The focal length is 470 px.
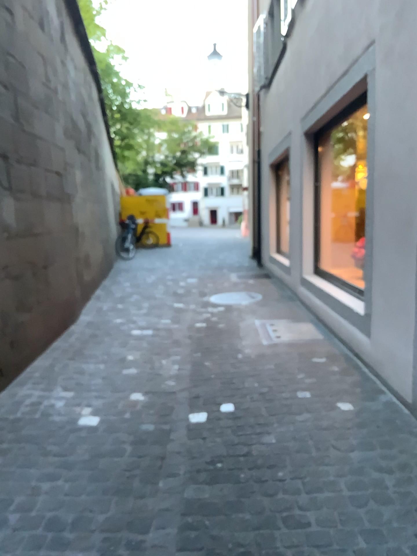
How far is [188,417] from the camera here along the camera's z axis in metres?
2.77

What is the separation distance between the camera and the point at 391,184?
2834mm

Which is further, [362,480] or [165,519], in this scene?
[362,480]

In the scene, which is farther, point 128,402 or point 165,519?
point 128,402

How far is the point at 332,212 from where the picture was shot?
4.66 meters

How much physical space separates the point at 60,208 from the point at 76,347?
5.17 feet

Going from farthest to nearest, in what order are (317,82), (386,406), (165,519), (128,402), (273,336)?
1. (317,82)
2. (273,336)
3. (128,402)
4. (386,406)
5. (165,519)

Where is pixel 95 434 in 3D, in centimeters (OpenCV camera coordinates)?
(-61, 89, 258)

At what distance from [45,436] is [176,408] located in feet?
2.52

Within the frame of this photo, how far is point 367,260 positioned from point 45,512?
237cm

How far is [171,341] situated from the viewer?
4316 mm

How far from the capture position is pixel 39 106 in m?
4.43

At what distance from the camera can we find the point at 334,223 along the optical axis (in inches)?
183

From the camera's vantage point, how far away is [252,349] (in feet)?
13.0

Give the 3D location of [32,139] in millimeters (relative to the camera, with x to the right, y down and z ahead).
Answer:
(-1539, -1168, 4133)

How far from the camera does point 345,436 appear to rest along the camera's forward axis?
7.95 feet

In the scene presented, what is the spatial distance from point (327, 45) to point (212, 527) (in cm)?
393

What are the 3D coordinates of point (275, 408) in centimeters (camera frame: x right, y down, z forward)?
(41, 81, 281)

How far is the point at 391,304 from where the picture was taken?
2.89 metres

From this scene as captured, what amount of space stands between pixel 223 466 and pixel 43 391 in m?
1.49

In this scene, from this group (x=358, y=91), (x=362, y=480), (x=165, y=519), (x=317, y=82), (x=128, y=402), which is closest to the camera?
(x=165, y=519)

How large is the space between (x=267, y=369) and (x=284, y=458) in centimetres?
123

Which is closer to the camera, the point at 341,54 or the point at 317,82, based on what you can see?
the point at 341,54
